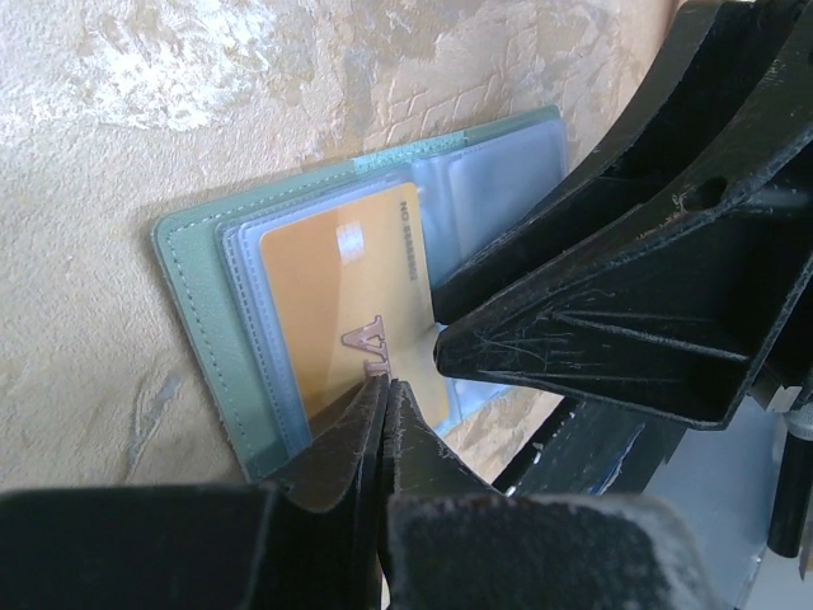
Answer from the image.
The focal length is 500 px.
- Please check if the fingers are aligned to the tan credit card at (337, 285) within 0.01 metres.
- No
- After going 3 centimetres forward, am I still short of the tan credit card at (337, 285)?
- No
